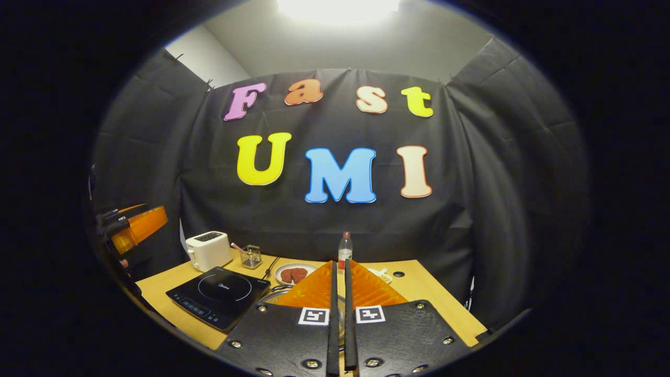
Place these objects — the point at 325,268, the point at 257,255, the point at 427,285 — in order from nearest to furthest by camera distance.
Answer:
the point at 325,268 → the point at 427,285 → the point at 257,255

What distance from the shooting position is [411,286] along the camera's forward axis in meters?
0.519

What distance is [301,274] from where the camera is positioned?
632 millimetres

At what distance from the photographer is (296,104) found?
81.5cm

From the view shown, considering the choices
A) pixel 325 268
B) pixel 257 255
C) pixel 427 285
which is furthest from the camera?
pixel 257 255

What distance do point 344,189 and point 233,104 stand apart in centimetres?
95.9

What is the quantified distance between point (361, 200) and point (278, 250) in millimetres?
526

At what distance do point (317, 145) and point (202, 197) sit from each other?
802mm

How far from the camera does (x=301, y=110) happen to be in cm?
81.2

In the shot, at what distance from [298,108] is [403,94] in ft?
2.073

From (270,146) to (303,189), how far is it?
0.316 m

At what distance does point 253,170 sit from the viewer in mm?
811

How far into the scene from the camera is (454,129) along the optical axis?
2.295 ft

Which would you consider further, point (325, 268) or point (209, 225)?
point (209, 225)

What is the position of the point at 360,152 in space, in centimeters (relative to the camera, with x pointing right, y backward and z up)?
(12.0, -79.0, 21.9)

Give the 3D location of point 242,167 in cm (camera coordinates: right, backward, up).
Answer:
(-51.5, -81.4, 15.7)

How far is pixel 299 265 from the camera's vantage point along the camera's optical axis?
0.707 meters

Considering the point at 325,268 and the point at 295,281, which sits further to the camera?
the point at 295,281

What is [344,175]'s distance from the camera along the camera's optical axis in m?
0.794

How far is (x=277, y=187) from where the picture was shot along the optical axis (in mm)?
814

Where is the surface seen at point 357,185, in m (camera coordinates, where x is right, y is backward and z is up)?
(0.102, -0.790, 0.036)

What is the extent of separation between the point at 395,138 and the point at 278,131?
2.033ft

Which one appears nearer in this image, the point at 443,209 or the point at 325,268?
the point at 325,268
